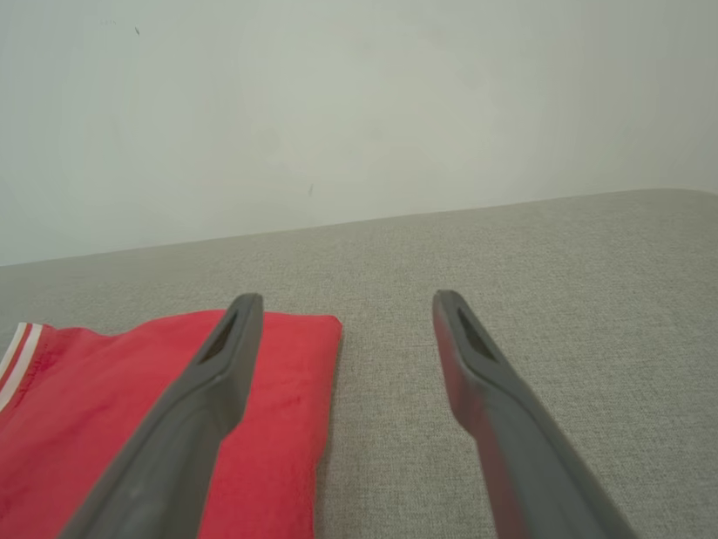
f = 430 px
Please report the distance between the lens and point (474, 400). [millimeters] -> It's 81 mm away.
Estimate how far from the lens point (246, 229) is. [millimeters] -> Approximately 685 mm.
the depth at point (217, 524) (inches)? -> Close to 6.8 in.
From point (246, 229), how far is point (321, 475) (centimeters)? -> roughly 53.5 cm
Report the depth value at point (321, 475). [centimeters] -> Roughly 20.2 cm.
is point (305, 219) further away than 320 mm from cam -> yep
